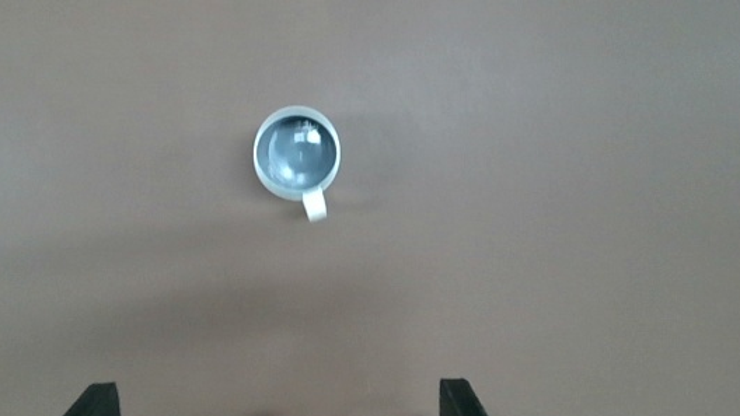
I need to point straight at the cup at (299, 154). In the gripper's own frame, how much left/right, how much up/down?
Left 0.3 centimeters, up 5.2 centimeters
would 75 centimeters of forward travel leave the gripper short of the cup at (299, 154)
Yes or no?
No
